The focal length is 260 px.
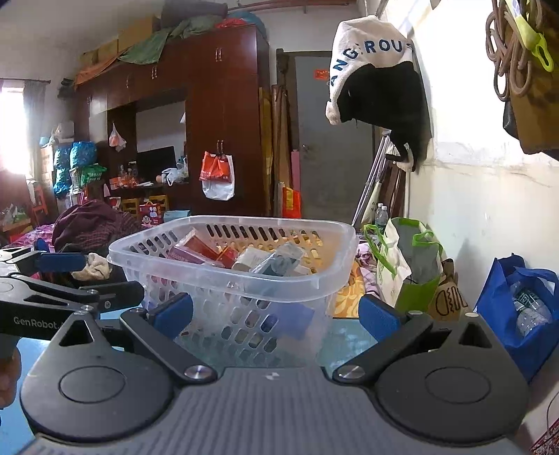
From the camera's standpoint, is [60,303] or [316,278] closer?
[60,303]

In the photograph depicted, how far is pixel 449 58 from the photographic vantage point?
0.647 m

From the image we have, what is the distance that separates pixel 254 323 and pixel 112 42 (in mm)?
3730

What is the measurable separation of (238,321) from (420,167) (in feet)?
4.144

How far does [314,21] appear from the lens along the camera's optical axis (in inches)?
86.43

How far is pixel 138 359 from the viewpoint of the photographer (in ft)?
0.180

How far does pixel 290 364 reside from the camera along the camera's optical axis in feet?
0.776

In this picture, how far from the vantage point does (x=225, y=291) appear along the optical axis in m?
0.198

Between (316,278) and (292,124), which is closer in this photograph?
(316,278)

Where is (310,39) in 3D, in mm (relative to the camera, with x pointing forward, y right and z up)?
(2278, 372, 2146)

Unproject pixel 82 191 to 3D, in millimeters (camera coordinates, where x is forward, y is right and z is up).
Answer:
(2315, -2187, 475)

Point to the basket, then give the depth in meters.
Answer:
[224,277], 0.197 meters

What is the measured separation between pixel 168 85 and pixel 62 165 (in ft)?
5.496

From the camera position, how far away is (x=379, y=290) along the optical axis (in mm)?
837

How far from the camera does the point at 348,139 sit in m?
2.419

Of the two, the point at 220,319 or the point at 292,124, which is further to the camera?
the point at 292,124

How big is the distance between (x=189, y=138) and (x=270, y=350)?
8.242ft

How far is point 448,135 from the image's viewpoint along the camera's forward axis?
0.804 metres
